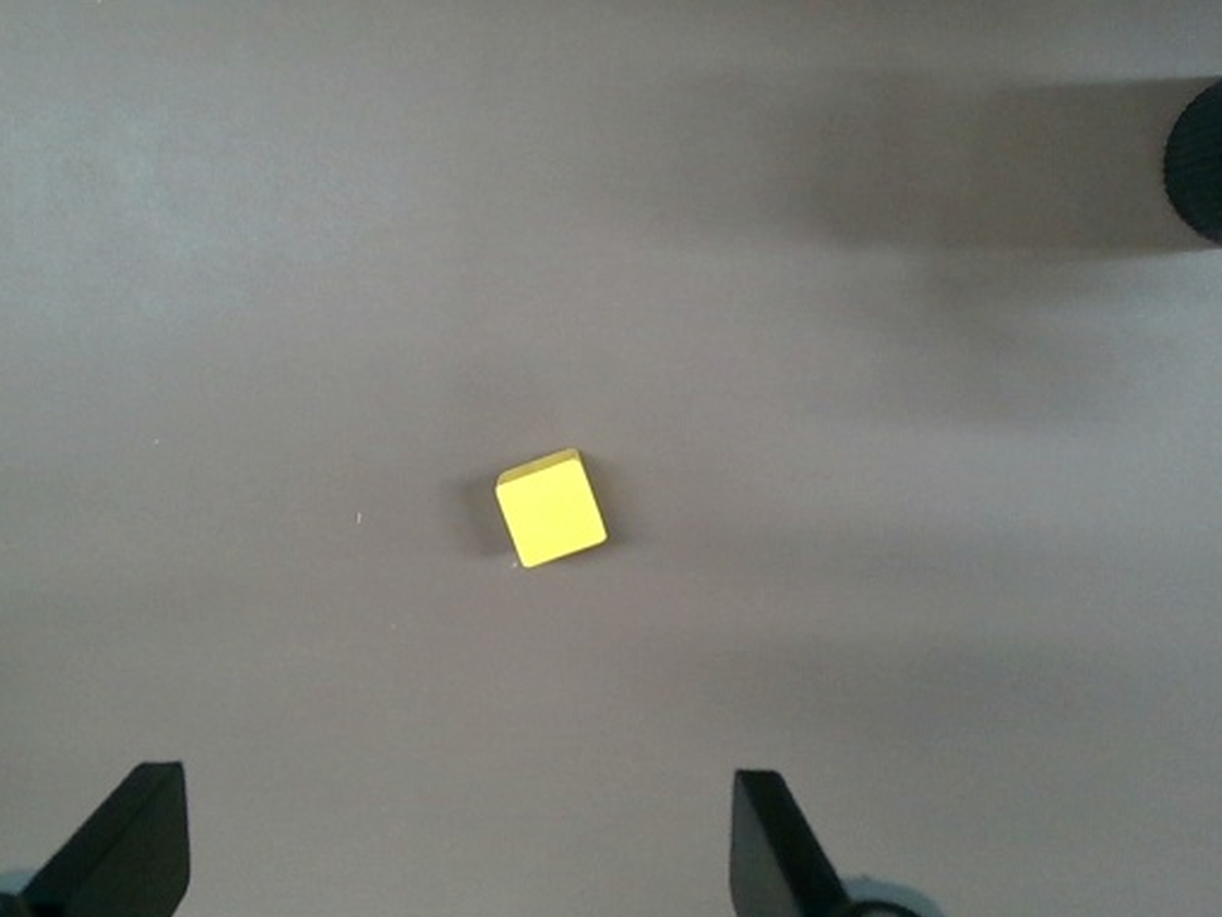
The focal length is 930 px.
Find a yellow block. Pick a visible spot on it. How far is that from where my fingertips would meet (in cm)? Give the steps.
Where the fingertips would meet: pixel (468, 793), depth ≈ 16.4 cm
Yellow block: pixel (550, 514), depth ≈ 50.9 cm
Ahead = object depth − fingertip depth = 50.9 − 16.4 = 34.5 cm
Right of the fingertips ≈ 2.3 cm
Down from the fingertips ≈ -2.7 cm
Distance = √(ahead² + right² + down²) = √(34.5² + 2.3² + (-2.7)²) = 34.7 cm
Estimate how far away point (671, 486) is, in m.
0.557
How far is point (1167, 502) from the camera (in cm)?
55.2
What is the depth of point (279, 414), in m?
0.556
